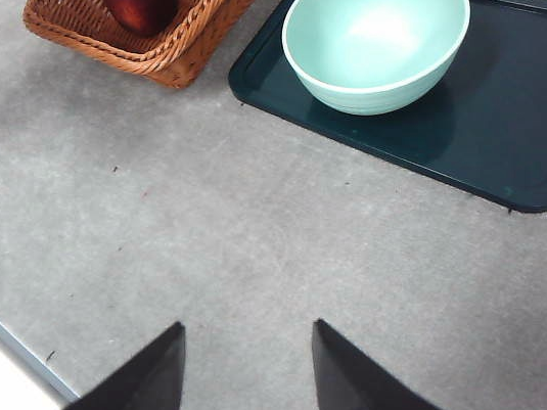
Is nudging the red apple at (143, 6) to the left in the camera frame the way to close the gap between it and the gripper? Return JSON.
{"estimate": "no"}
If the red apple is the target, is a rightward correction in the camera view the wrong move? Return JSON.
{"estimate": "yes"}
To remove the part of the dark tray at (485, 134) from the shot by discarding one half, right or left, which half goes? Return JSON.
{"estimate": "right"}
